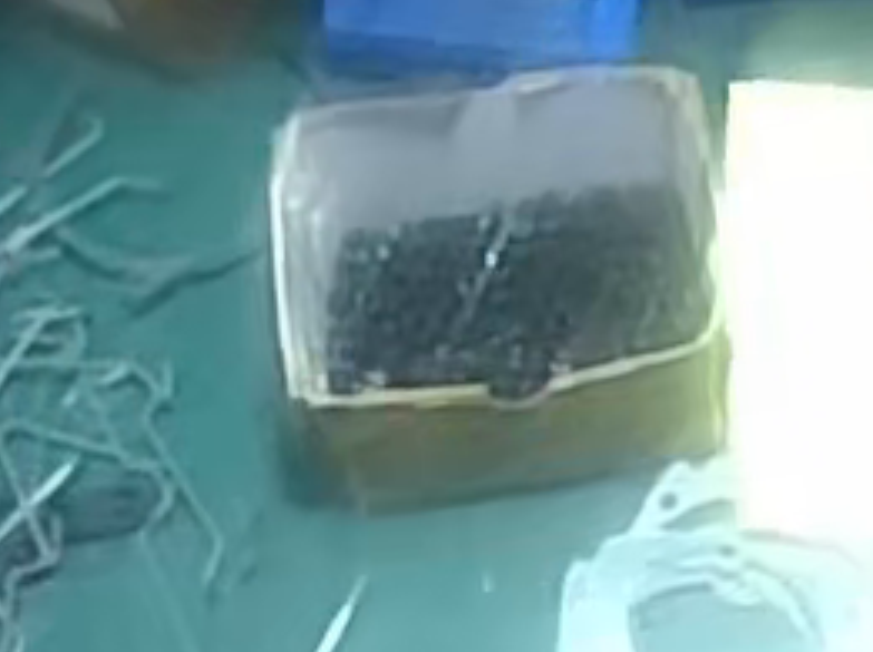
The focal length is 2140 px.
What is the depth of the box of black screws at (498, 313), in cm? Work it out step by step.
Edge pixels: (271, 292), (722, 292)
Real span ≈ 15.5 cm
Span in pixels = 722 - 271 = 451 px
Depth = focal length × real span / span in pixels = 2140 × 15.5 / 451 = 73.5 cm
